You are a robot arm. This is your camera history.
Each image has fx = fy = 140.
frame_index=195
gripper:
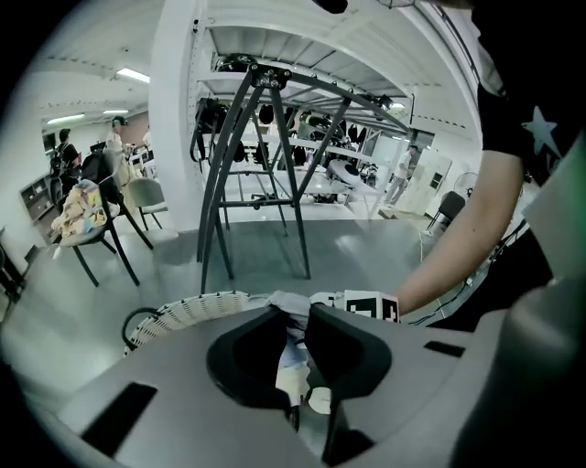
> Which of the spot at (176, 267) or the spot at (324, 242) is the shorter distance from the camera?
The spot at (176, 267).
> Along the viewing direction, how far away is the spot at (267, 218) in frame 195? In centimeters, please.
135.9 cm.
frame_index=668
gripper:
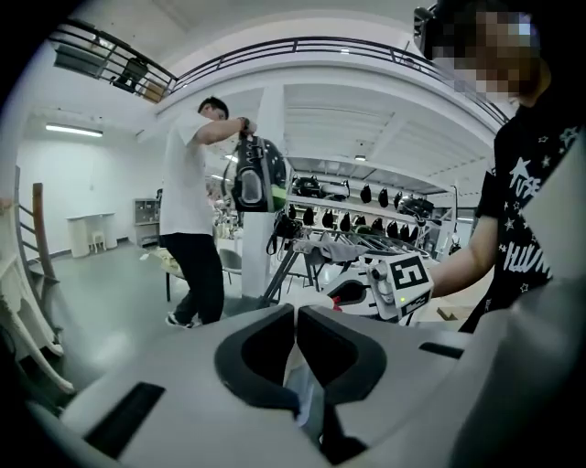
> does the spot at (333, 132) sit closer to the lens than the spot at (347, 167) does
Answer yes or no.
No.
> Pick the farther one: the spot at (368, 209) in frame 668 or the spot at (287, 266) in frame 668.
The spot at (368, 209) in frame 668.
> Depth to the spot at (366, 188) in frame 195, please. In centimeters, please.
151.8 cm.
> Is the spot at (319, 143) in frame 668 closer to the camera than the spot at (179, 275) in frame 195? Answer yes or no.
No.
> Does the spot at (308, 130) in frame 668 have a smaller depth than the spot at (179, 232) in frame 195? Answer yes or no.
No.
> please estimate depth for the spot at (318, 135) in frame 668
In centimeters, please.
239.7 cm.
